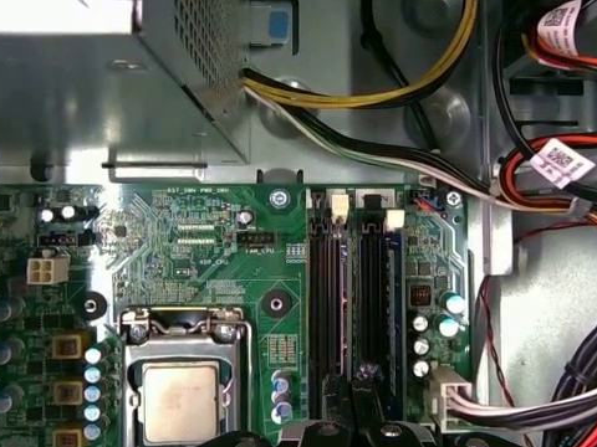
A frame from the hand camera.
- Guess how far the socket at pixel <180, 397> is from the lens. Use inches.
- 7.8 in.
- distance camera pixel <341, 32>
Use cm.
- 21.6 cm.
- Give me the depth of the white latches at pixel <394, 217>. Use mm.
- 188 mm.
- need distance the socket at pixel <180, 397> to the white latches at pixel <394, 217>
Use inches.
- 4.3 in.
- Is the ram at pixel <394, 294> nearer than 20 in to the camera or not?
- Yes.
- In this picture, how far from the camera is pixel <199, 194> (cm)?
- 20.5 cm.
